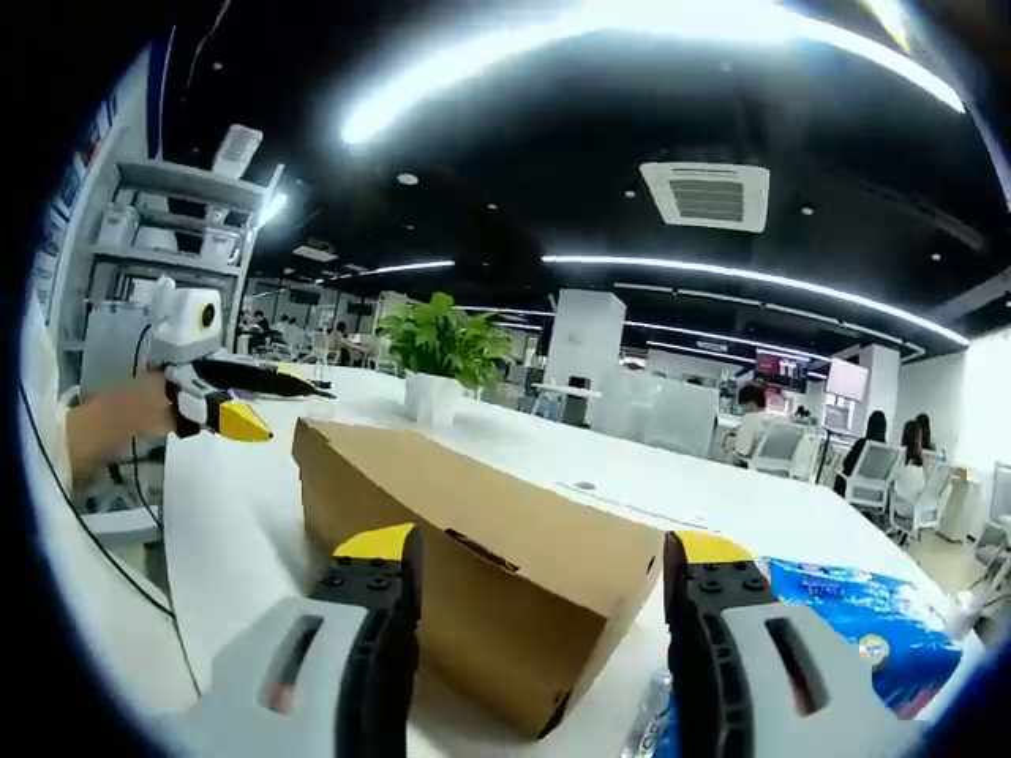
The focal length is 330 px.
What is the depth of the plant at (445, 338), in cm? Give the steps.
Actual size ~ 16.8 cm
Edge pixels: (435, 373), (454, 308)
Apparent size = sqrt((454 - 435)**2 + (373 - 308)**2) = 68 px
Distance = focal length * actual size / apparent size = 330 * 16.8 / 68 = 81.5 cm
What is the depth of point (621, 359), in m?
5.41
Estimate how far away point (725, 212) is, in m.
2.12
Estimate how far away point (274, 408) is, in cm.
59.3
